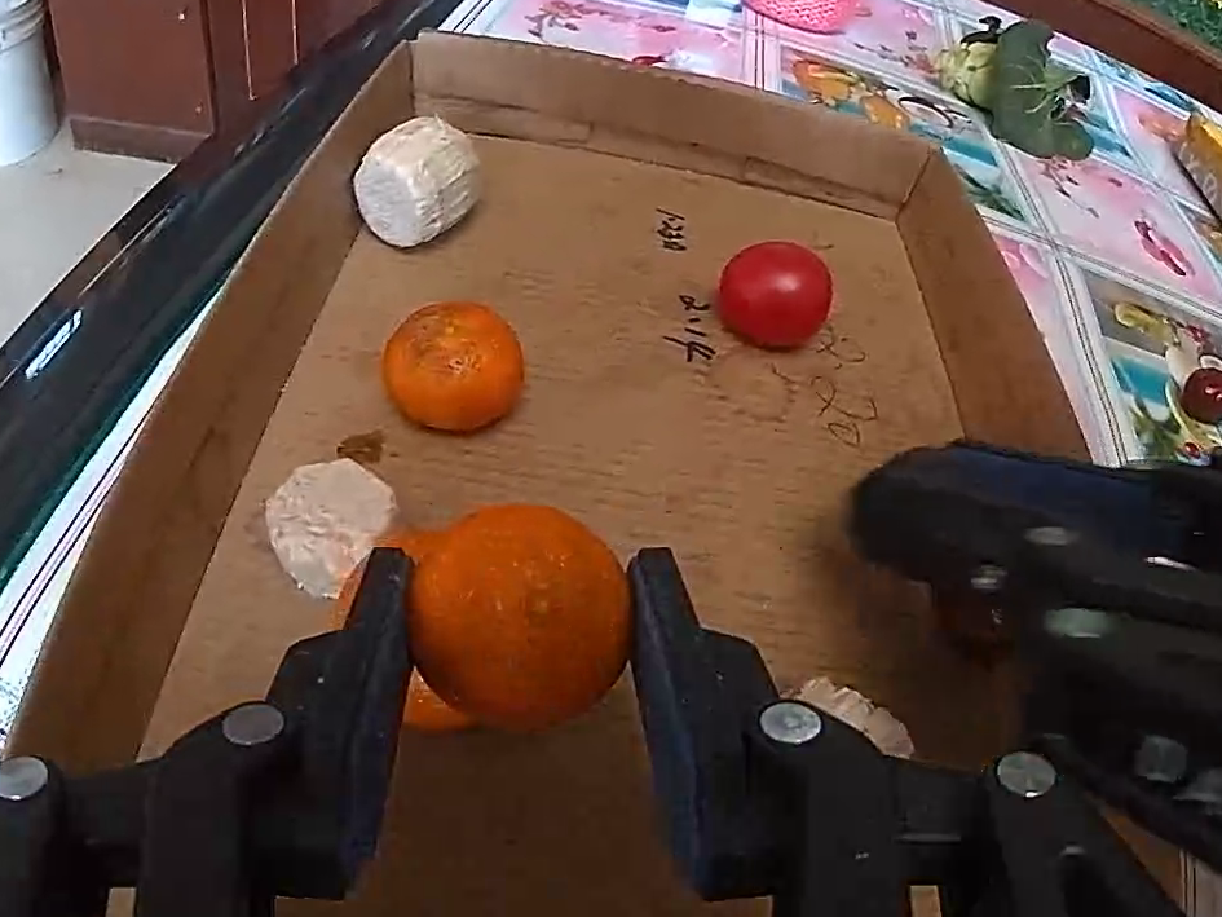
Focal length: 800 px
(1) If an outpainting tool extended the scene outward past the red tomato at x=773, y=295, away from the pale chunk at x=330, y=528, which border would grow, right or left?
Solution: right
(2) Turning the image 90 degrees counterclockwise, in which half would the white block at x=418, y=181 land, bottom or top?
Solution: bottom
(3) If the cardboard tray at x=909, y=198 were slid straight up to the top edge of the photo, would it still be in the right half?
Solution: yes
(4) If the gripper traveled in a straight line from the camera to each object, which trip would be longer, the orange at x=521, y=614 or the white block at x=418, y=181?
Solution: the white block
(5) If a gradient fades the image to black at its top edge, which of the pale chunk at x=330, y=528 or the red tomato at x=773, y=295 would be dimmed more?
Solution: the red tomato
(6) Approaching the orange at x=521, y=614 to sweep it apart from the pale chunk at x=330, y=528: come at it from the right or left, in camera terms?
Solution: left
